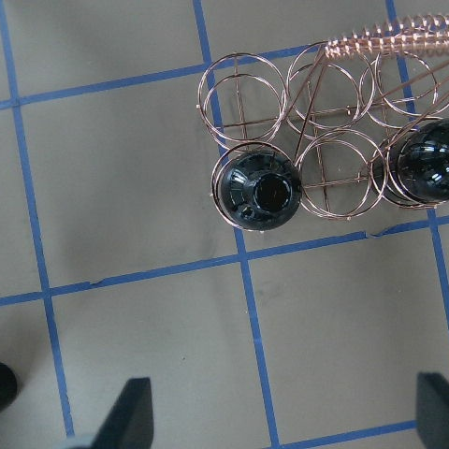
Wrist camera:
Operator: Vertically, in the tool's frame, how far is it from the tool tip's line to the bottle at 260,182, in centimetres? Format: JSON Positive means up.
Robot: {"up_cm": 7.1}
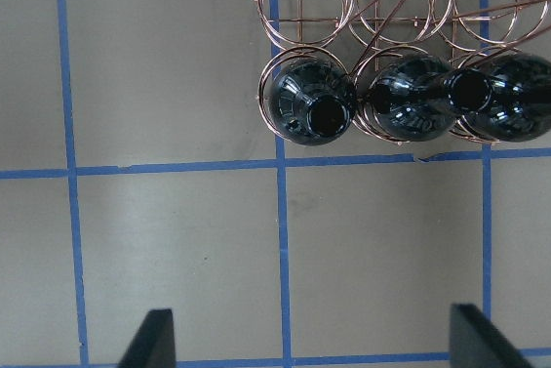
Operator: Vertically, in the tool's frame, how far is it from the tool tip's line to the bottle at 313,100, in centimetres? Format: JSON Use signs: + is up.
Robot: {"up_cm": 7.4}
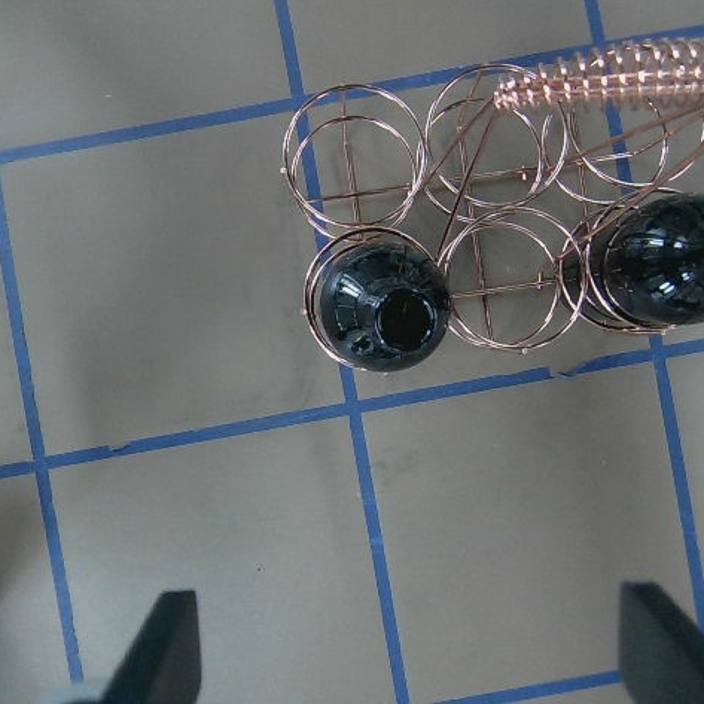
Operator: Vertically, in the tool's frame, how far is it from the tool tip's line to the bottle at 384,295, in centimetres? Format: JSON Positive means up.
Robot: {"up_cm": 6.5}
